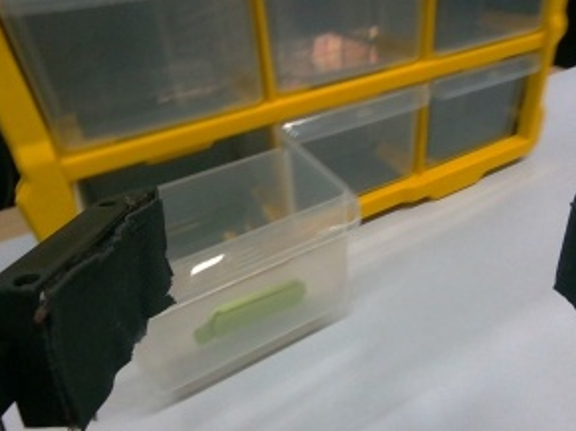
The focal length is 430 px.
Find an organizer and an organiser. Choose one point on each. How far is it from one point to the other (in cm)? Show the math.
Organizer: at (138, 56), depth ≈ 21.9 cm
Organiser: at (241, 241), depth ≈ 18.4 cm
Offset across the image ≈ 10.8 cm
Depth offset = 21.9 - 18.4 = 3.5 cm
Total distance = sqrt(offset across the image^2 + depth offset^2) = sqrt(10.8^2 + 3.5^2) = 11.4 cm
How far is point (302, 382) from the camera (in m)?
0.239
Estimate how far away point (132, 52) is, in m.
0.216
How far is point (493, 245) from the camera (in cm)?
31.9
